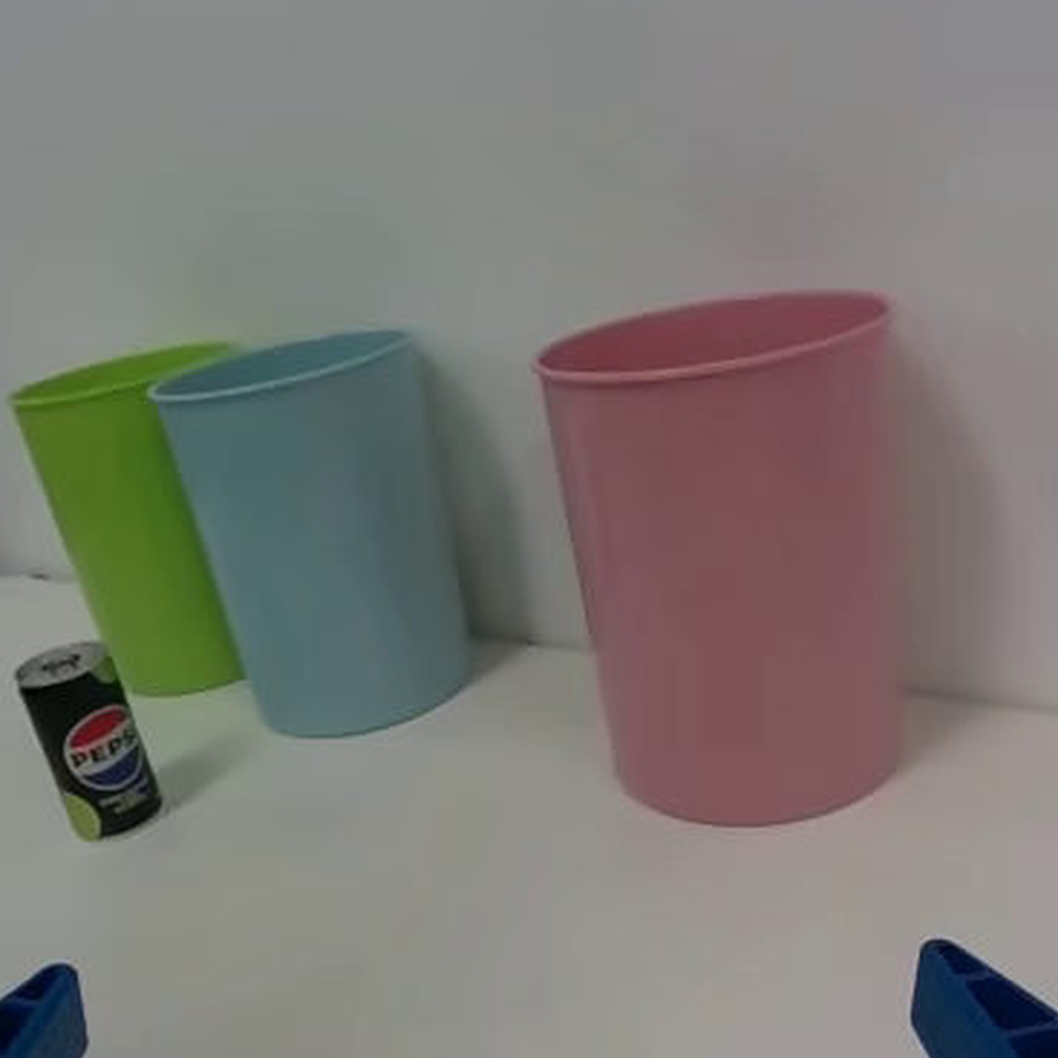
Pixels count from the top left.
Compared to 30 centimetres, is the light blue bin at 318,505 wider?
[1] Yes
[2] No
[2]
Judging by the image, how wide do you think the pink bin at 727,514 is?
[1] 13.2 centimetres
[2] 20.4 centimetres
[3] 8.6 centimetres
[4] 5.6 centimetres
[1]
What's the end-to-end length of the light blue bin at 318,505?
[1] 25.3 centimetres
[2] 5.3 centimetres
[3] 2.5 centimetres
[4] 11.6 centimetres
[1]
